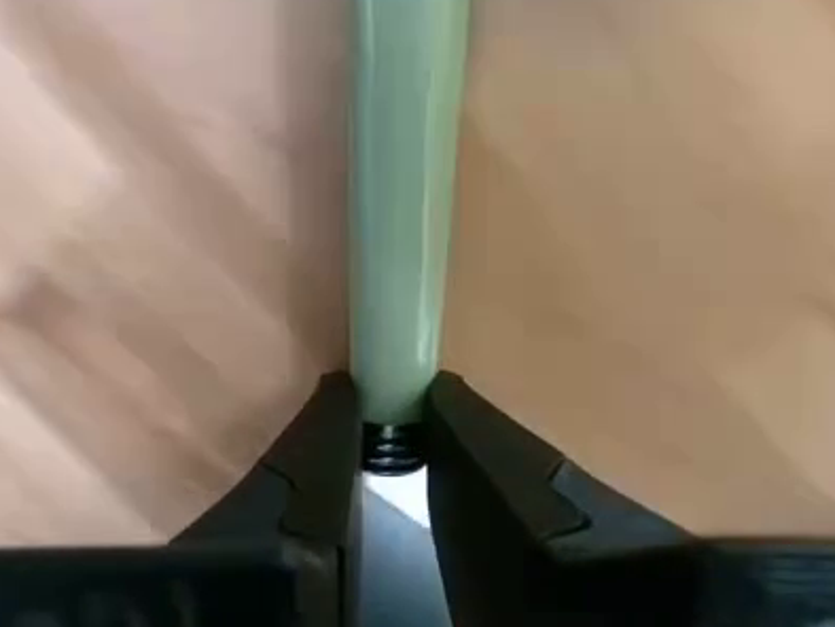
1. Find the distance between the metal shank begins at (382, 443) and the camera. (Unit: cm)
9.9
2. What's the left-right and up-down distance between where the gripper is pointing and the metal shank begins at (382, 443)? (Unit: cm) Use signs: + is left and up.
0.3, -0.1
